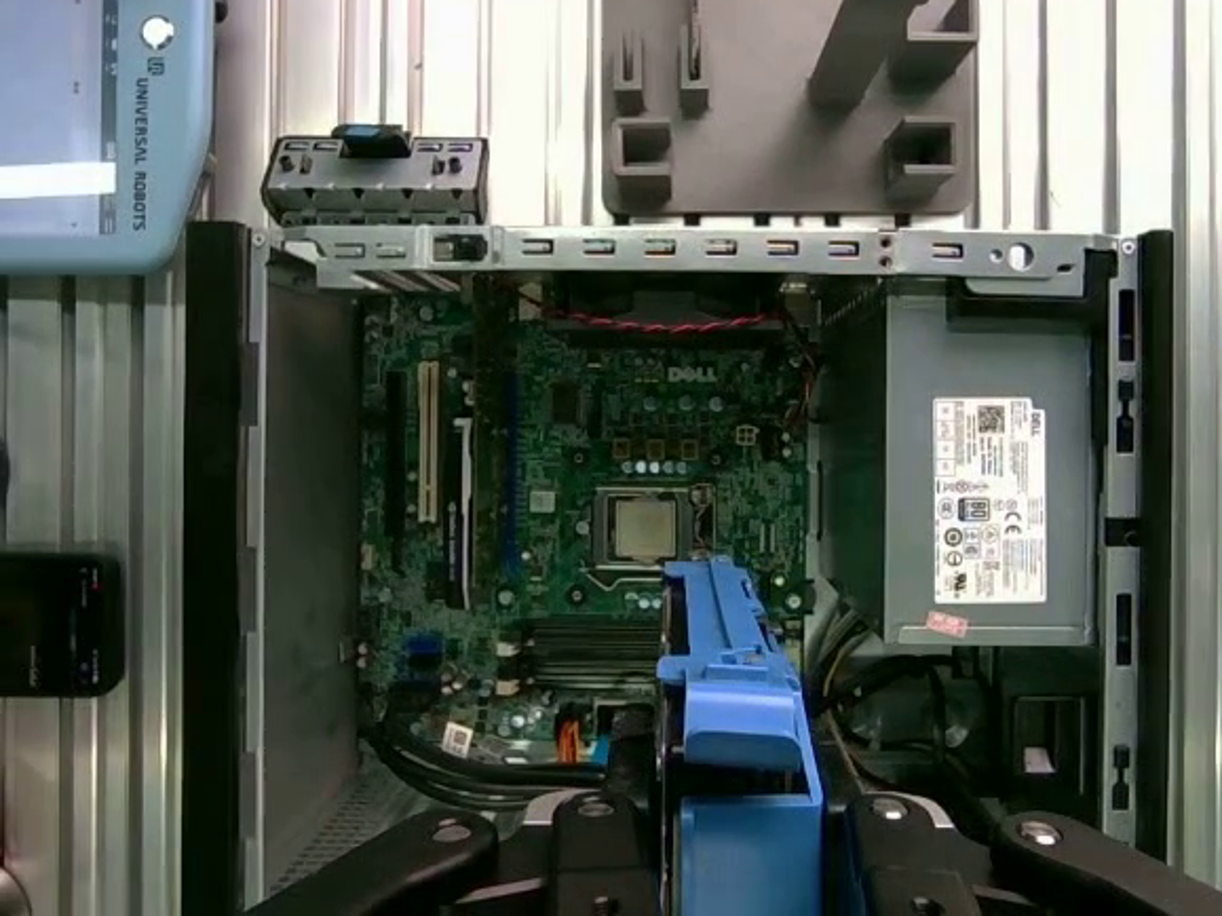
### Moving the teach pendant only sideways to close the gap with the carrier, does it go left or right?
[A] left
[B] right
[B] right

### If this photo were turned upside down, which would then appear lower in it: the carrier or the teach pendant?
[A] the teach pendant
[B] the carrier
[A] the teach pendant

### If the photo is trimmed a little at a time from the top, which of the carrier or the teach pendant gets cut off first?
[A] the carrier
[B] the teach pendant
[B] the teach pendant

### Suppose the carrier and the teach pendant were aligned directly in front of the lens, one behind the other. Which would be hidden, the carrier or the teach pendant?
[A] the carrier
[B] the teach pendant
[B] the teach pendant

### If the gripper is at the image centre, which way, left or right, must it move in the image to reach the teach pendant?
[A] right
[B] left
[B] left

